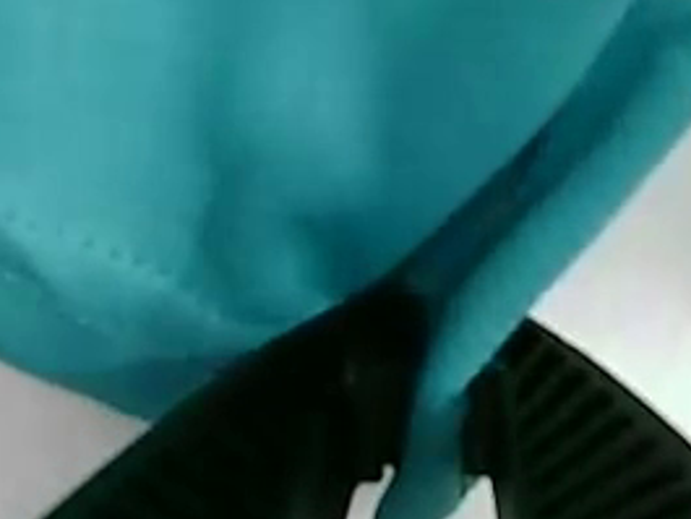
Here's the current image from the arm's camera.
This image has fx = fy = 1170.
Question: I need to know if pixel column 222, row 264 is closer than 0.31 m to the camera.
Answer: yes

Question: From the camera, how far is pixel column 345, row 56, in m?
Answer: Depth: 0.123 m.

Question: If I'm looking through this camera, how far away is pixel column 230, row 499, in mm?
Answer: It's roughly 101 mm from the lens.

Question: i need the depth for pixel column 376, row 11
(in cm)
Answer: Maybe 12.0 cm.

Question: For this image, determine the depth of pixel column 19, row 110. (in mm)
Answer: Close to 127 mm.

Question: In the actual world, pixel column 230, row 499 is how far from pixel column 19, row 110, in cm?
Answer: About 5.1 cm.

